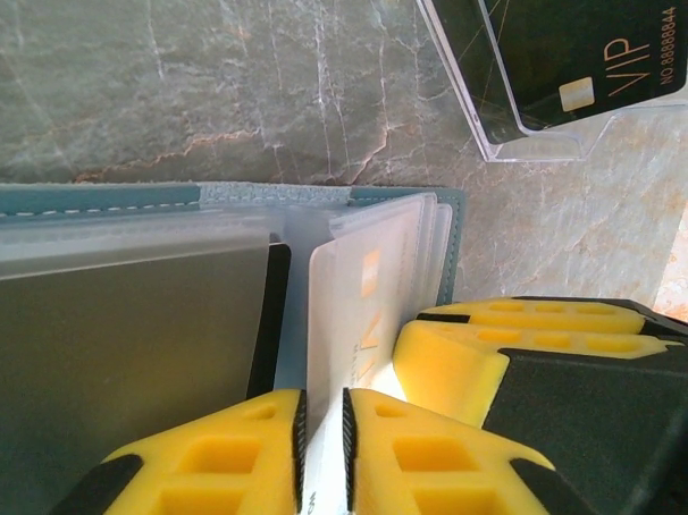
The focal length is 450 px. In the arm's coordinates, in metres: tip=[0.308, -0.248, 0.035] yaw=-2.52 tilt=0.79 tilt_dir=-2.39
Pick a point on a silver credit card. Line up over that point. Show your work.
Silver credit card: at (353, 311)
Spot straight below the gripper: (320, 405)
Gap right in the picture ≈ 0.015 m
Gap up in the picture ≈ 0.015 m
Picture right, in the arm's axes = (cos(yaw), sin(yaw)) = (cos(-2.52), sin(-2.52)) = (-0.813, -0.582)
Picture up, in the arm's axes = (-sin(yaw), cos(yaw)) = (0.582, -0.813)
Move = gap right × picture right + gap up × picture up = 0.015 × (-0.813, -0.582) + 0.015 × (0.582, -0.813) = (-0.003, -0.021) m
Target = tip + move = (0.308, -0.248) + (-0.003, -0.021) = (0.305, -0.269) m
Distance to move = √((-0.003)² + (-0.021)²) = 0.021 m
Lined up already (within 0.02 m)? 0.021 ≥ 0.02, so no
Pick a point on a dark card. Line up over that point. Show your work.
Dark card: at (109, 355)
Spot straight below the gripper: (320, 405)
Gap right in the picture ≈ -0.035 m
Gap up in the picture ≈ 0.024 m
Picture right, in the arm's axes = (cos(yaw), sin(yaw)) = (cos(-2.52), sin(-2.52)) = (-0.813, -0.582)
Picture up, in the arm's axes = (-sin(yaw), cos(yaw)) = (0.582, -0.813)
Move = gap right × picture right + gap up × picture up = -0.035 × (-0.813, -0.582) + 0.024 × (0.582, -0.813) = (0.042, 0.001) m
Target = tip + move = (0.308, -0.248) + (0.042, 0.001) = (0.350, -0.247) m
Distance to move = √(0.042² + 0.001²) = 0.042 m
Lined up already (within 0.02 m)? 0.042 ≥ 0.02, so no
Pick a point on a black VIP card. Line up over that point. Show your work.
Black VIP card: at (575, 39)
Spot straight below the gripper: (320, 405)
Gap right in the picture ≈ 0.087 m
Gap up in the picture ≈ 0.073 m
Picture right, in the arm's axes = (cos(yaw), sin(yaw)) = (cos(-2.52), sin(-2.52)) = (-0.813, -0.582)
Picture up, in the arm's axes = (-sin(yaw), cos(yaw)) = (0.582, -0.813)
Move = gap right × picture right + gap up × picture up = 0.087 × (-0.813, -0.582) + 0.073 × (0.582, -0.813) = (-0.028, -0.110) m
Target = tip + move = (0.308, -0.248) + (-0.028, -0.110) = (0.280, -0.358) m
Distance to move = √((-0.028)² + (-0.110)²) = 0.114 m
Lined up already (within 0.02 m)? 0.114 ≥ 0.02, so no
